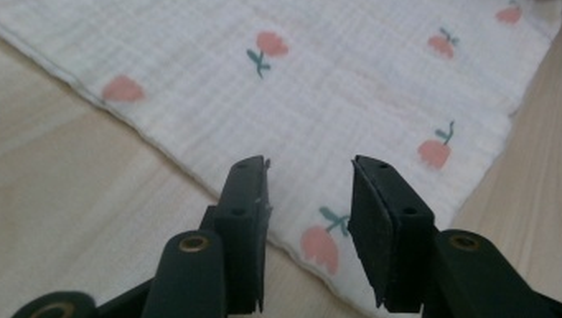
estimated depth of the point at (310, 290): 12.8 cm.
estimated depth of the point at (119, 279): 11.3 cm.
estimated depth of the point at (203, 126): 14.8 cm.
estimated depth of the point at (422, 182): 16.4 cm.
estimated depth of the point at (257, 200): 8.4 cm.
